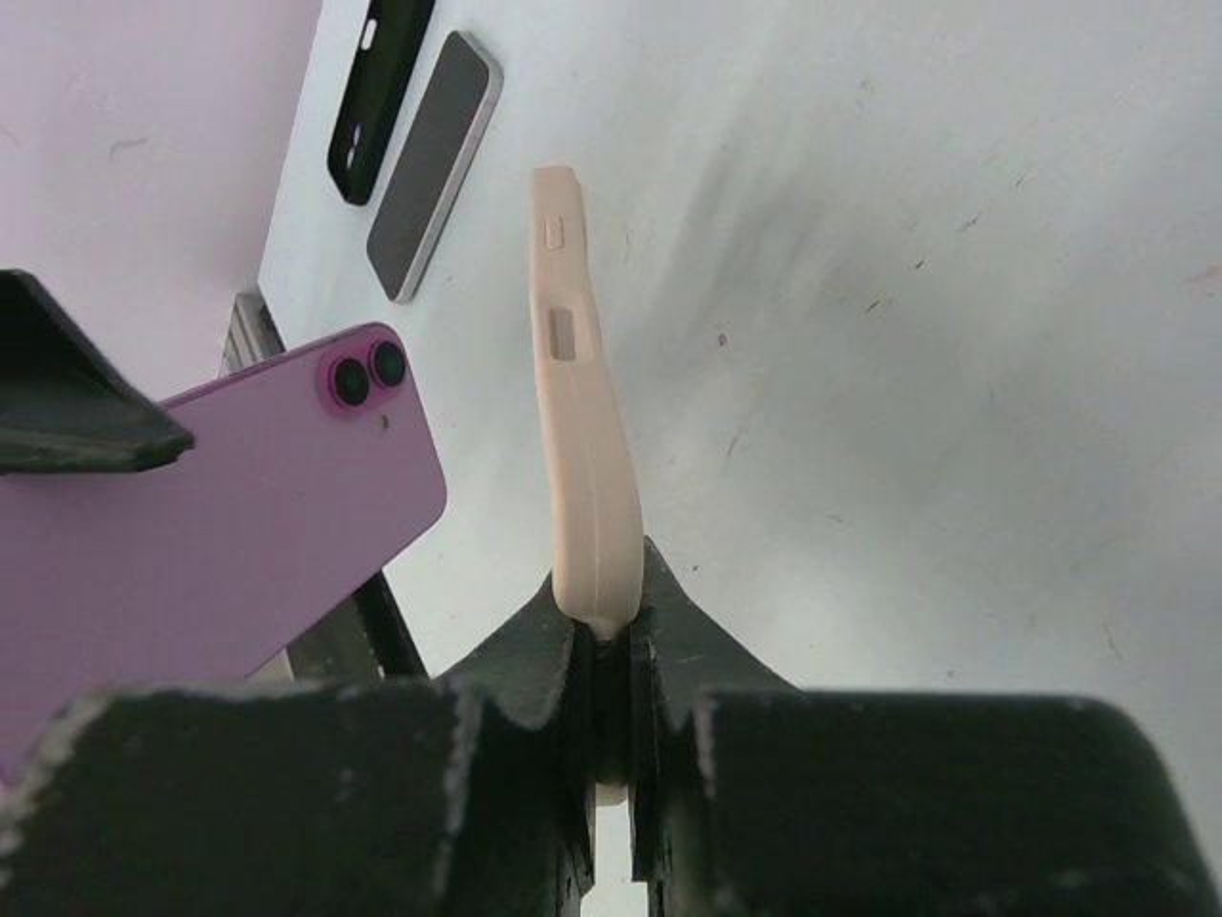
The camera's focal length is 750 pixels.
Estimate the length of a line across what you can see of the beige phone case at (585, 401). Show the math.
True size ≈ 1.2 cm
Endpoints: (540, 406), (616, 399)
Size in the image = √((616 - 540)² + (406 - 399)²) = 76 px
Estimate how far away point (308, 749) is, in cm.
3.3
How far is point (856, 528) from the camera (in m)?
0.212
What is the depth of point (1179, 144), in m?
0.158
